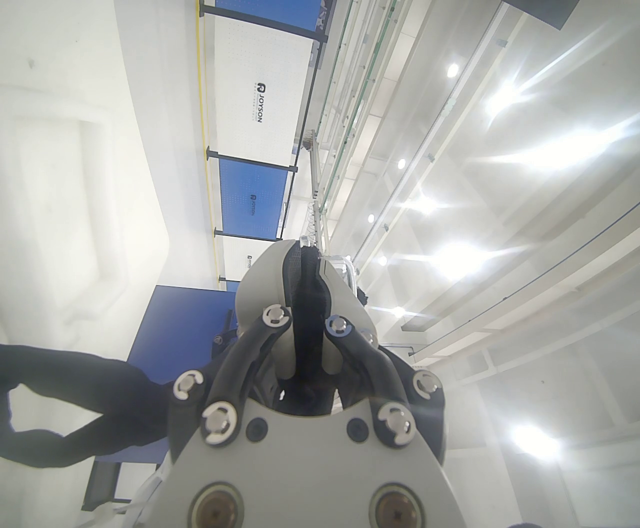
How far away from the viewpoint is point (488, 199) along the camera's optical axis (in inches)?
150.78

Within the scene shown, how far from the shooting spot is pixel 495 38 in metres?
2.942

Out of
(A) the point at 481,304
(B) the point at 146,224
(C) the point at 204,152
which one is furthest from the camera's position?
(A) the point at 481,304

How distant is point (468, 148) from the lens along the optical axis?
12.728ft

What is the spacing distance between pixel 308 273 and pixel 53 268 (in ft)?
1.025

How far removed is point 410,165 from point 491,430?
5038 millimetres

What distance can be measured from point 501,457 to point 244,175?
6.140 m

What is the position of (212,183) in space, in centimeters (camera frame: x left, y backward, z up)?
(134.3, -323.5, 109.1)

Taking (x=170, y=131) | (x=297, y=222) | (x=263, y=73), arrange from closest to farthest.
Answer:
(x=170, y=131) → (x=263, y=73) → (x=297, y=222)

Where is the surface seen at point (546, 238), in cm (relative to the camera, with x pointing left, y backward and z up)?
(-379.1, -363.4, 39.9)

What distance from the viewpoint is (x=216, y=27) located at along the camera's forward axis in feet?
6.816

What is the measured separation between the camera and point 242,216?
362.3 centimetres

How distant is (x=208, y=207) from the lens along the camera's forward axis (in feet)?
10.853

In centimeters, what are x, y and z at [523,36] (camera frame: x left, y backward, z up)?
(-290.7, -284.1, 311.6)

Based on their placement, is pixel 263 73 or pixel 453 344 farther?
pixel 453 344

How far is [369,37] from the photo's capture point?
14.952ft

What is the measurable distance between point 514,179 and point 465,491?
537.8 cm

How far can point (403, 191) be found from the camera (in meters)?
4.819

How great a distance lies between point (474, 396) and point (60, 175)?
5922 millimetres

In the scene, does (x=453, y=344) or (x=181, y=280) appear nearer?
(x=181, y=280)

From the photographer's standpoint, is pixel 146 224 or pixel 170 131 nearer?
pixel 146 224

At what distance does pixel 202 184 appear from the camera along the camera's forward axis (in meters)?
2.886

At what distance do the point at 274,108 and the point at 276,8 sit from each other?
84.7 cm
